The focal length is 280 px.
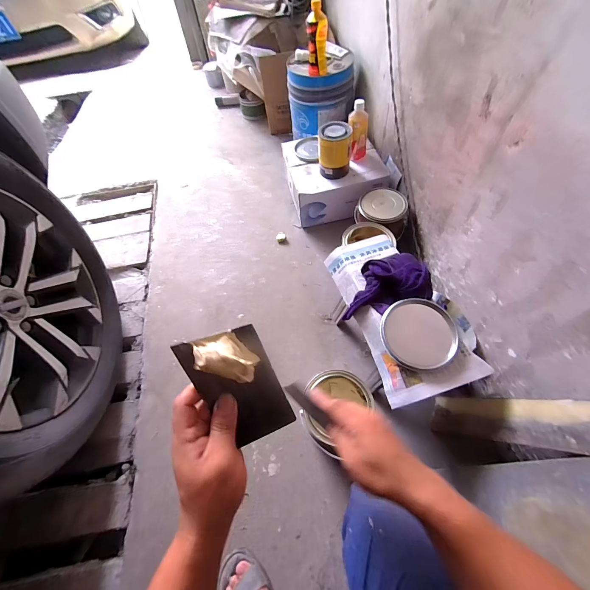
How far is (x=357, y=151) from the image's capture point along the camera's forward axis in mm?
1010

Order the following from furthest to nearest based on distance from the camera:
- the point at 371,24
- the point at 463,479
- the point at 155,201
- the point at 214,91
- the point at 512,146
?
the point at 214,91 → the point at 155,201 → the point at 371,24 → the point at 463,479 → the point at 512,146

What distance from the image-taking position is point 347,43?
1.21 meters

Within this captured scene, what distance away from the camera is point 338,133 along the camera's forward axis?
905 millimetres

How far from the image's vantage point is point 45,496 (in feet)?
2.23

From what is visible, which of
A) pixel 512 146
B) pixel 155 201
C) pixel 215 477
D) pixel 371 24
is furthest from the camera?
pixel 155 201

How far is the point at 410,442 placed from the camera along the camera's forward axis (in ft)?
2.28

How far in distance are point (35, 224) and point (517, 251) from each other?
1.11m

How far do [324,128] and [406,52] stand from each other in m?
0.29

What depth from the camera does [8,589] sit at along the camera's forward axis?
0.66 m

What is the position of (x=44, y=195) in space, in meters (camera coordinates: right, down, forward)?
(-0.654, -0.258, 0.724)

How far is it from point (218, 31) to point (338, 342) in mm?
1755

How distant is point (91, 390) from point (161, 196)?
90.6 centimetres

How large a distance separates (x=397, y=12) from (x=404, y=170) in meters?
0.42

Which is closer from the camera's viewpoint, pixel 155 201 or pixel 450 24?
pixel 450 24

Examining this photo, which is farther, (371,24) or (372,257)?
(371,24)

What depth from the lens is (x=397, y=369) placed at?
56.9 centimetres

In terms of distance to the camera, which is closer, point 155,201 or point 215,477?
point 215,477

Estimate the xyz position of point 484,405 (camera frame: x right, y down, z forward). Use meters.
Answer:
(0.425, 0.247, 0.622)

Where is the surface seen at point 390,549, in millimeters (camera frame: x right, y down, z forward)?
(130, 346, 377)

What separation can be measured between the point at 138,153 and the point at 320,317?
145.3 cm

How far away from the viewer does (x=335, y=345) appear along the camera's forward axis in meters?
0.86

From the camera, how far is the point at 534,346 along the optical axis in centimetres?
56.5
